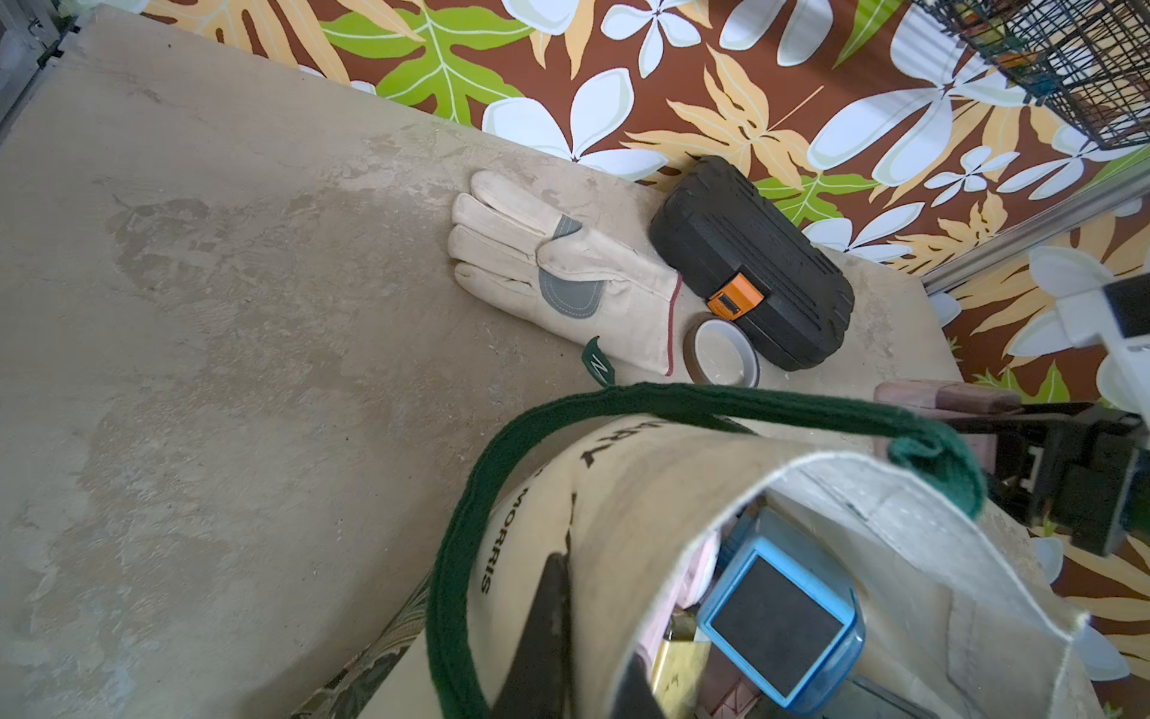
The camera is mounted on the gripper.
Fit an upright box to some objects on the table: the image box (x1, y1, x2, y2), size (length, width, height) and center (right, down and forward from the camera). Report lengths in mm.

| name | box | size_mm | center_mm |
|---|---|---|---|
| white work glove | [448, 170, 681, 376] | [239, 119, 20] | [-5, -78, 399] |

